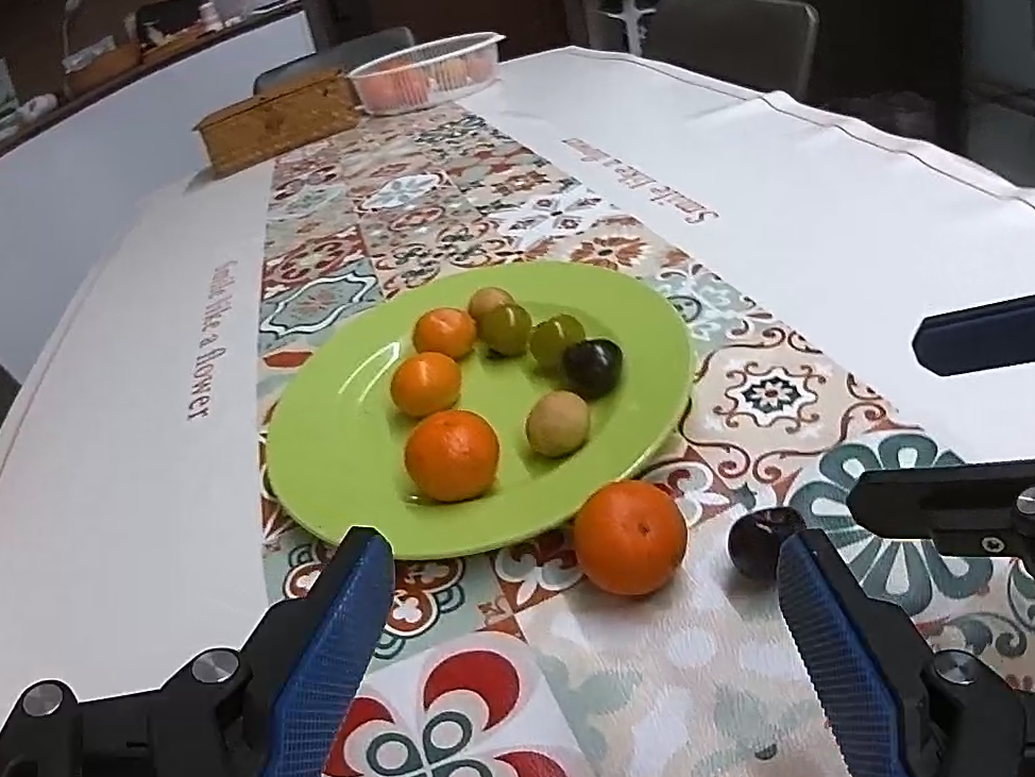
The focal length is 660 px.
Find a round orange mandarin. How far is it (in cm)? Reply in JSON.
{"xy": [631, 536], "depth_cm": 21.1}
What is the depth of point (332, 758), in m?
0.185
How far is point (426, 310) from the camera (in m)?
0.382
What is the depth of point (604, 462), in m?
0.259
